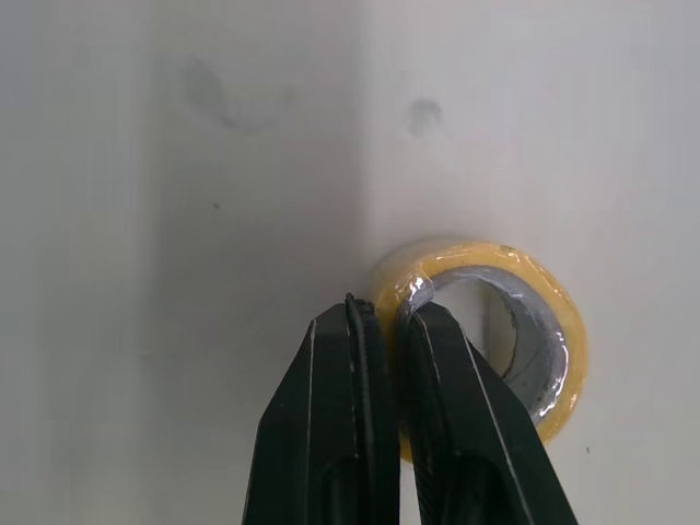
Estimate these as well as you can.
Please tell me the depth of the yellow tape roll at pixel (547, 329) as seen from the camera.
Approx. 8.9 centimeters
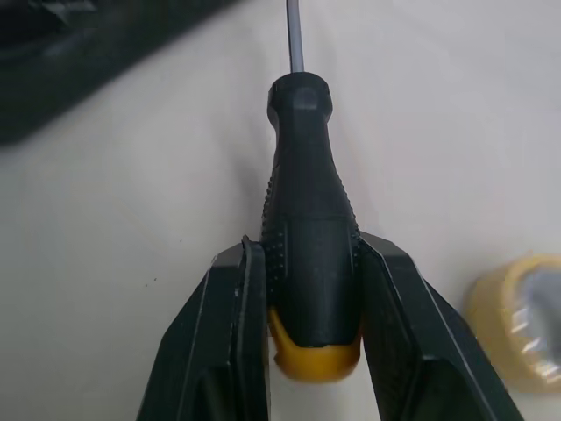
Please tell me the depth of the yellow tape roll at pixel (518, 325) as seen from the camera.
Approx. 10.9 centimeters
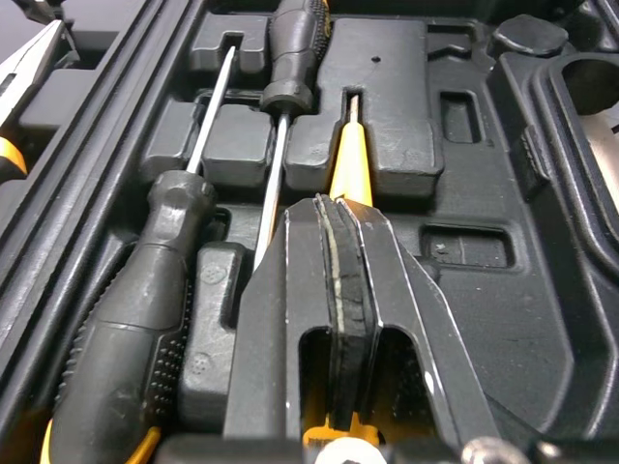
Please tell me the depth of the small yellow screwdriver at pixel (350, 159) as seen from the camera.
Approx. 11.6 centimeters
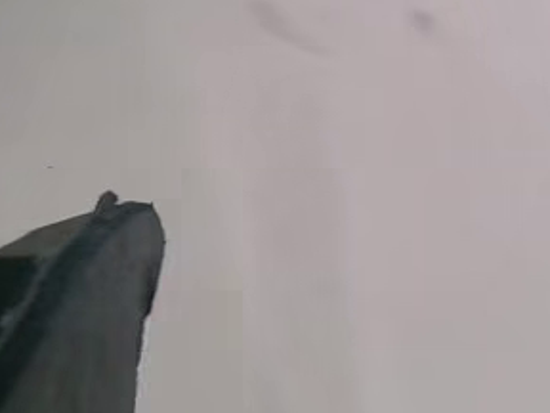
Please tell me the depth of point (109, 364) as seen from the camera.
Approx. 8.3 centimeters
